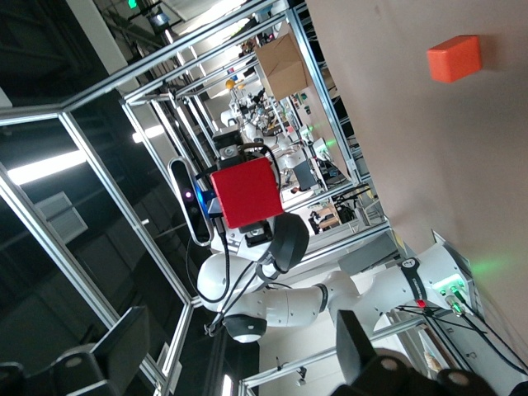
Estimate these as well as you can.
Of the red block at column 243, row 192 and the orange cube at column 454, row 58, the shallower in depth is the red block.
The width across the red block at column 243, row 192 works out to 5 centimetres.
